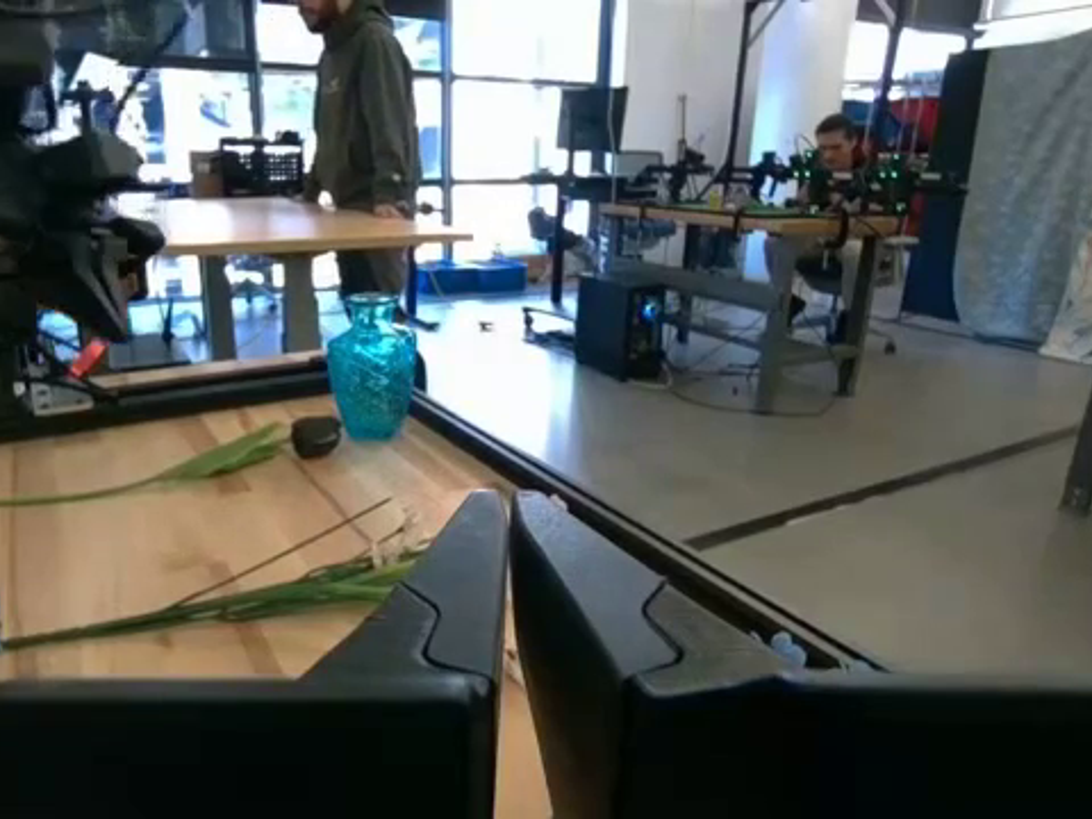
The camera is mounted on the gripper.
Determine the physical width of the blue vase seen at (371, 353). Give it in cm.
Best guess: 7 cm.

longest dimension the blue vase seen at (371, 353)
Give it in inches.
Probably 5 in.

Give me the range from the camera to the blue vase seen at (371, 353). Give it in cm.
Estimated at 64 cm.

